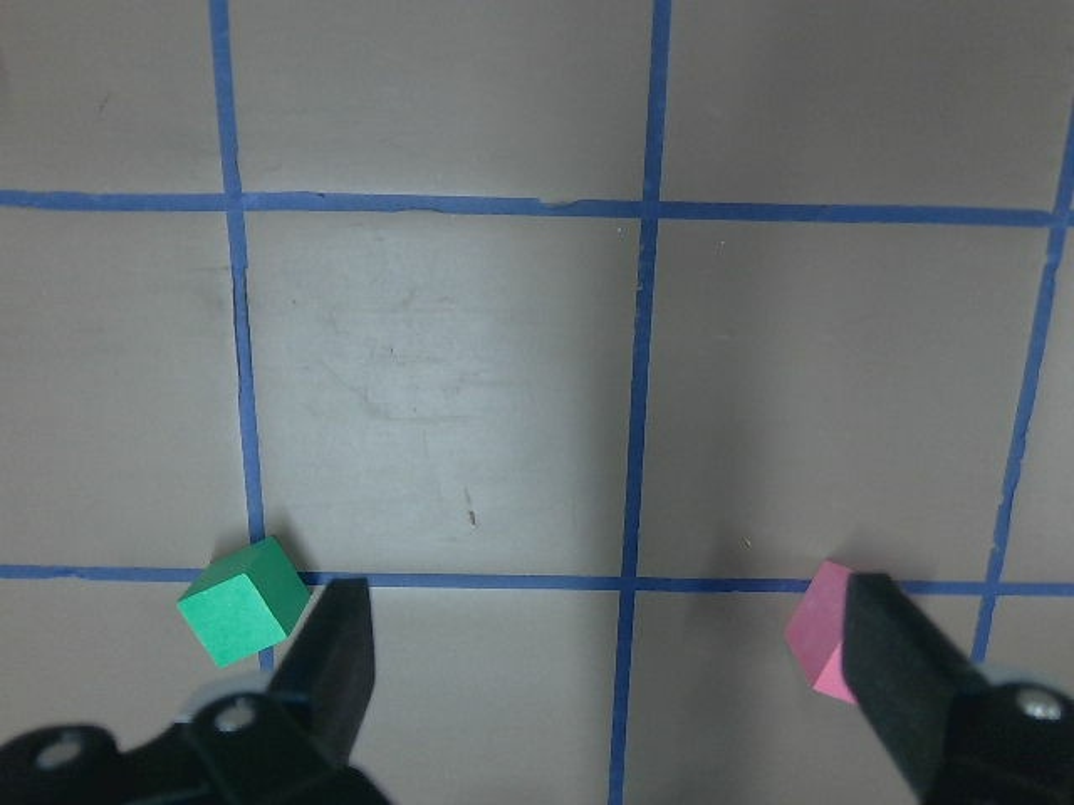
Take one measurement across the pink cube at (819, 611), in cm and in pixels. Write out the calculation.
Real size ≈ 8.0 cm
Endpoints: (819, 567), (820, 693)
Size in pixels = √((820 − 819)² + (693 − 567)²) = 126 px
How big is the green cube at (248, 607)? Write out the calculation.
Real size ≈ 6.4 cm
Endpoints: (220, 559), (272, 646)
Size in pixels = √((272 − 220)² + (646 − 559)²) = 101 px
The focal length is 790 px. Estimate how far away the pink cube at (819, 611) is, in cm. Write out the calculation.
Distance from the camera = focal length × real size ÷ size in pixels = 790 × 8.0 ÷ 126 = 50.2 cm
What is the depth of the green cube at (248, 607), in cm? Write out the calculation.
Distance from the camera = focal length × real size ÷ size in pixels = 790 × 6.4 ÷ 101 = 50.1 cm
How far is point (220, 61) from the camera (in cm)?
43.1
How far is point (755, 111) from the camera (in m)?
0.440
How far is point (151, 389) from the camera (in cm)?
47.8
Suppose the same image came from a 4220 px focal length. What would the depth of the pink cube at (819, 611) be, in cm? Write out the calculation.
Distance from the camera = focal length × real size ÷ size in pixels = 4220 × 8.0 ÷ 126 = 267.9 cm
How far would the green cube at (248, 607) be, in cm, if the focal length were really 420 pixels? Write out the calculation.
Distance from the camera = focal length × real size ÷ size in pixels = 420 × 6.4 ÷ 101 = 26.6 cm
